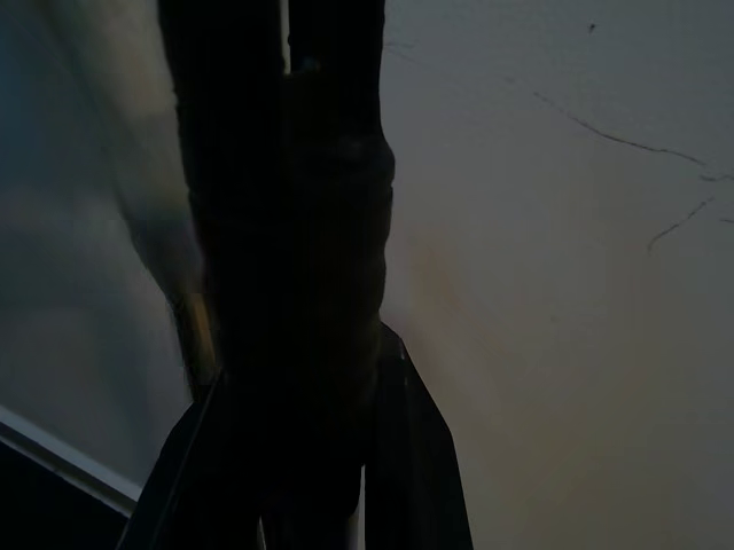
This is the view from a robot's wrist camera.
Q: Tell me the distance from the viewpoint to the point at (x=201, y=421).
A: 71 mm.
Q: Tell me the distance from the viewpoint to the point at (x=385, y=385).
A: 73 mm.
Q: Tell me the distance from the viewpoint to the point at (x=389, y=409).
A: 70 mm.
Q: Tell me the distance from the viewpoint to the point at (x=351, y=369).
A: 73 mm.
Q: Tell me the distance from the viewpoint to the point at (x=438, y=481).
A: 64 mm.
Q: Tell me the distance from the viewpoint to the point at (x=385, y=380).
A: 73 mm.
